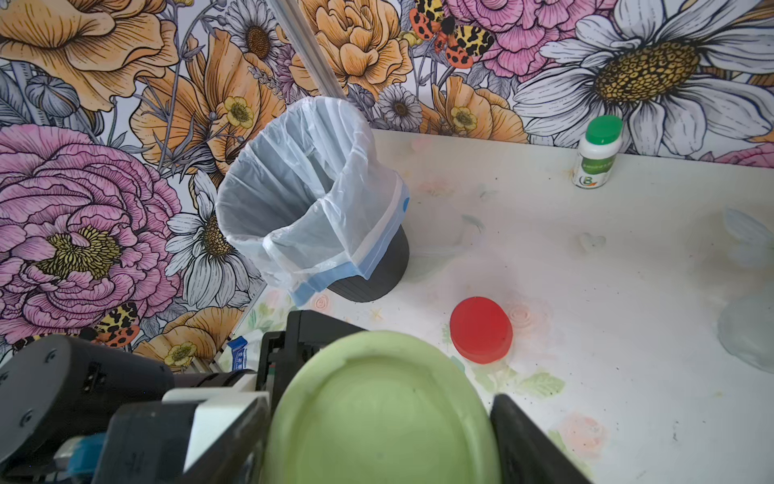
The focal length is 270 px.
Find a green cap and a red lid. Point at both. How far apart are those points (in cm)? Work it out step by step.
Green cap: pixel (606, 126), depth ≈ 38.3 cm
Red lid: pixel (482, 331), depth ≈ 31.3 cm
Gap across the image ≈ 32.3 cm
Depth gap = 38.3 − 31.3 = 7.0 cm
Straight-line distance = √(gap across the image² + depth gap²) = √(32.3² + 7.0²) = 33.0 cm
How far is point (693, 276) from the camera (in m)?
0.358
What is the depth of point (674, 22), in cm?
32.1
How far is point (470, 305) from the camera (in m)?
0.329
